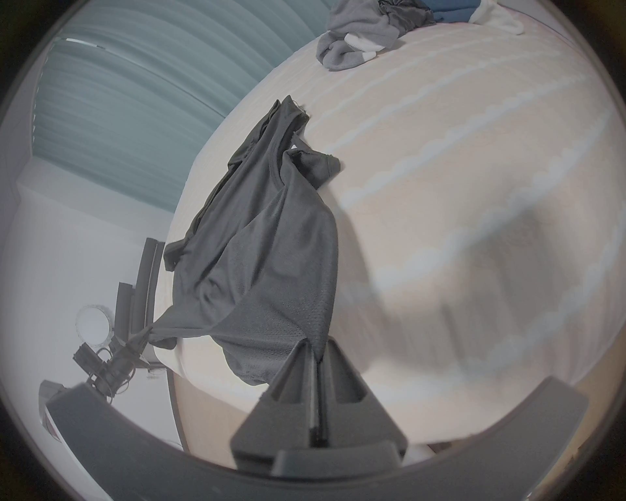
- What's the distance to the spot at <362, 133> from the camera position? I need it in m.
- about 0.151 m
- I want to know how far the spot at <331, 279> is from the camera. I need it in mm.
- about 119 mm
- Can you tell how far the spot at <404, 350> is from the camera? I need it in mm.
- about 90 mm
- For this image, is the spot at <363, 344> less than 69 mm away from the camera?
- no
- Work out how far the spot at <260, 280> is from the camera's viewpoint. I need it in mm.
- about 167 mm
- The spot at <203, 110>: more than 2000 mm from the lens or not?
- no
